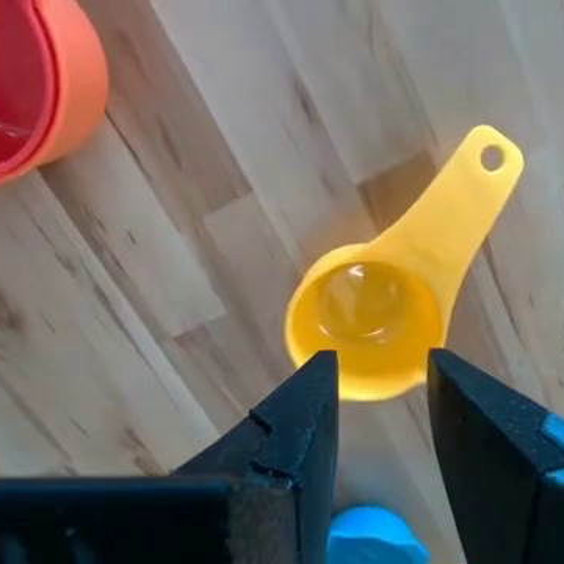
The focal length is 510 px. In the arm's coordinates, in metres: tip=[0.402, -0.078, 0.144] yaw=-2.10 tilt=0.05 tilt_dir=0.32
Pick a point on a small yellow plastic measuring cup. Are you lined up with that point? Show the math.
Small yellow plastic measuring cup: pixel (368, 314)
Spot straight below the gripper: (376, 243)
Offset right in the picture ≈ -0.002 m
Offset up in the picture ≈ -0.048 m
Picture right, in the arm's axes = (cos(yaw), sin(yaw)) = (cos(-2.10), sin(-2.10)) = (-0.505, -0.863)
Picture up, in the arm's axes = (-sin(yaw), cos(yaw)) = (0.863, -0.505)
Move = offset right * picture right + offset up * picture up = -0.002 * (-0.505, -0.863) + (-0.048) * (0.863, -0.505) = (-0.040, 0.026) m
New position = tip + move = (0.402, -0.078) + (-0.040, 0.026) = (0.362, -0.052) m
Distance to move = sqrt((-0.040)^2 + 0.026^2) = 0.048 m
Lined up (within 0.02 m)? 0.048 >= 0.02, so no
